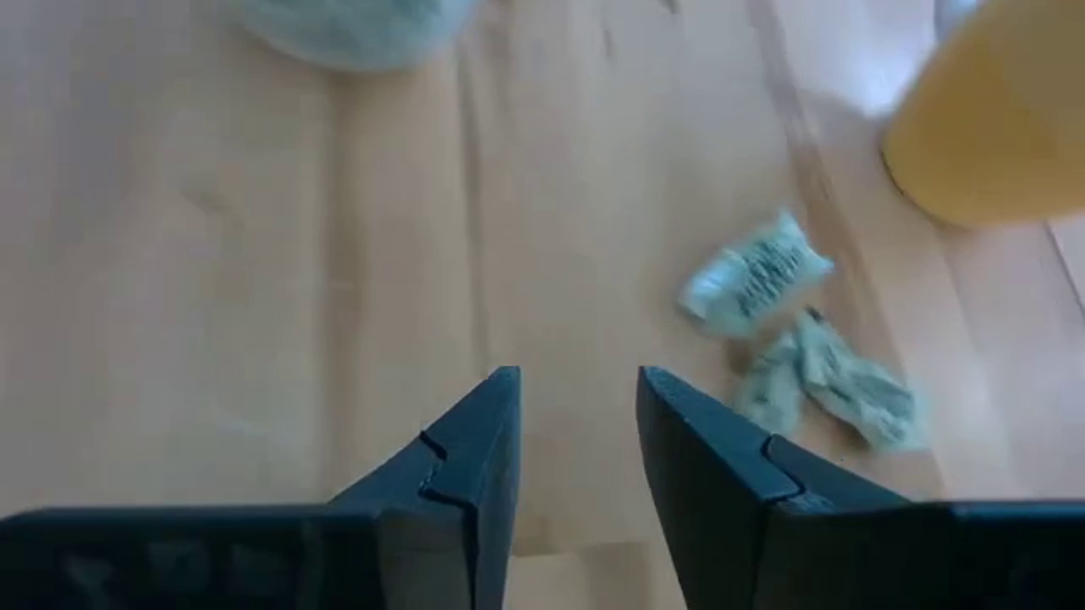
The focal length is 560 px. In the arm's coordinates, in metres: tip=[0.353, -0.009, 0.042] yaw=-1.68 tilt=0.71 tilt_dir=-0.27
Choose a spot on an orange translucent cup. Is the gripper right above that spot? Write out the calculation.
Orange translucent cup: pixel (992, 117)
Where the gripper would land: (550, 428)
Offset right in the image: about 0.128 m
Offset up in the image: about 0.088 m
Image right, in the arm's axes = (cos(yaw), sin(yaw)) = (cos(-1.68), sin(-1.68)) = (-0.109, -0.994)
Image up, in the arm's axes = (-sin(yaw), cos(yaw)) = (0.994, -0.109)
Move = offset right * image right + offset up * image up = 0.128 * (-0.109, -0.994) + 0.088 * (0.994, -0.109) = (0.074, -0.137) m
New position = tip + move = (0.353, -0.009) + (0.074, -0.137) = (0.427, -0.146) m
Length of the move = sqrt(0.074^2 + (-0.137)^2) = 0.156 m
Lined up (within 0.02 m)? 0.156 >= 0.02, so no
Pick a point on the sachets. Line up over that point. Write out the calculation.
Sachets: pixel (831, 382)
Where the gripper would land: (550, 428)
Offset right in the image: about 0.088 m
Offset up in the image: about 0.015 m
Image right, in the arm's axes = (cos(yaw), sin(yaw)) = (cos(-1.68), sin(-1.68)) = (-0.109, -0.994)
Image up, in the arm's axes = (-sin(yaw), cos(yaw)) = (0.994, -0.109)
Move = offset right * image right + offset up * image up = 0.088 * (-0.109, -0.994) + 0.015 * (0.994, -0.109) = (0.005, -0.089) m
New position = tip + move = (0.353, -0.009) + (0.005, -0.089) = (0.358, -0.098) m
Length of the move = sqrt(0.005^2 + (-0.089)^2) = 0.089 m
Lined up already (within 0.02 m)? 0.089 >= 0.02, so no
